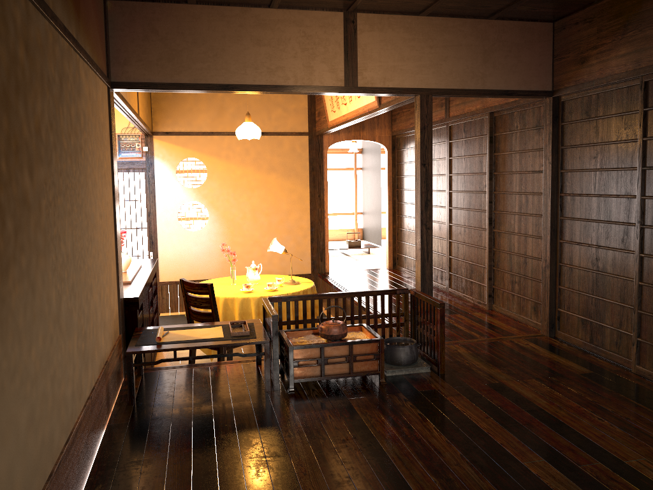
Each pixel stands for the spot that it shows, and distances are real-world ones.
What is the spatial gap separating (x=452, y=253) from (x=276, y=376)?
3.51 meters

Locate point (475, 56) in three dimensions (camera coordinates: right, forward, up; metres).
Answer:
(1.17, 4.45, 1.35)

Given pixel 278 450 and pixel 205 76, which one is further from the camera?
pixel 205 76

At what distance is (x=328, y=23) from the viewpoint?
164 inches

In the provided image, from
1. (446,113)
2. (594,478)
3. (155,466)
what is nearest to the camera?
(594,478)

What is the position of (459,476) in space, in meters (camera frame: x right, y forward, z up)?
(0.60, 2.57, -1.13)

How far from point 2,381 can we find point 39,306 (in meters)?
0.44

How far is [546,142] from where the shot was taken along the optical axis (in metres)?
4.73

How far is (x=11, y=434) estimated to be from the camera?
165 centimetres

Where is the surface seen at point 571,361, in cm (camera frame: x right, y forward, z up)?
(179, 414, -97)

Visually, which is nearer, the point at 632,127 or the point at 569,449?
the point at 569,449

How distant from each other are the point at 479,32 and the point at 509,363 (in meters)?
2.55

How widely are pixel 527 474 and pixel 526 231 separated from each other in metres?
2.97

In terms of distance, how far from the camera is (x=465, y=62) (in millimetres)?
4436

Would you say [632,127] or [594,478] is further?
[632,127]

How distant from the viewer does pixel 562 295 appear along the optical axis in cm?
471

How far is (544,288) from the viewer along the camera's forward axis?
190 inches

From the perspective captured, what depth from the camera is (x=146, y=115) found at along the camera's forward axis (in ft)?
22.3

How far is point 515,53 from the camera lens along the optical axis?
4528mm

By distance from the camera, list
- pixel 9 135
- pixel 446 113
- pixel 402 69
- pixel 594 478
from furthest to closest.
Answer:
pixel 446 113 → pixel 402 69 → pixel 594 478 → pixel 9 135

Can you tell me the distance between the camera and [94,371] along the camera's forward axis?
2.96m

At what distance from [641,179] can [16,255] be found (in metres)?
3.67

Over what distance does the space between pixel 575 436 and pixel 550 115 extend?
8.83 ft
